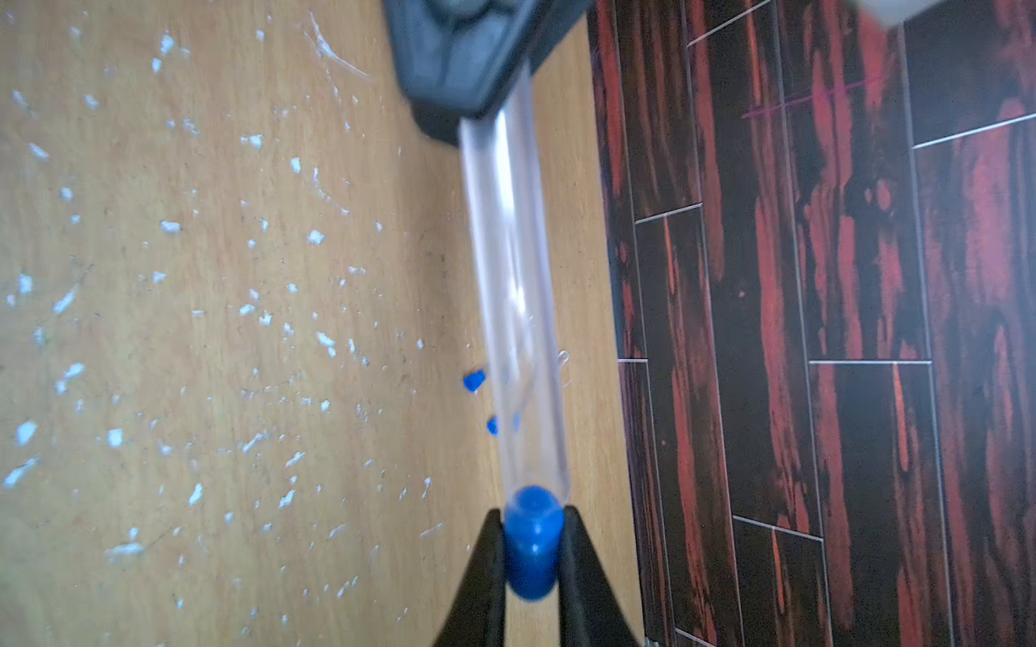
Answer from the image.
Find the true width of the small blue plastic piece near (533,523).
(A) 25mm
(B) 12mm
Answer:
B
